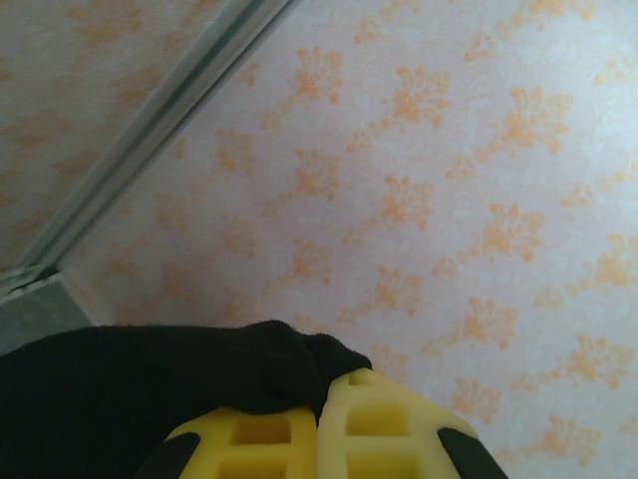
### Quick one: pixel column 268, row 77 or pixel column 237, row 258, which is farther out from the camera?
A: pixel column 237, row 258
B: pixel column 268, row 77
A

### What is the depth value of pixel column 309, row 74?
A: 4.6 in
B: 14.4 in
C: 8.1 in
D: 25.6 in
B

### Estimate depth: pixel column 303, row 247.
A: 30.0 in
B: 16.8 in
B

### Distance of pixel column 268, row 77 relative to pixel column 411, row 328?
A: 89.7 in
B: 22.8 in
C: 45.2 in
D: 11.5 in
D

### 40 in: is pixel column 318, row 229 farther than that from the camera?
A: No
B: Yes
A

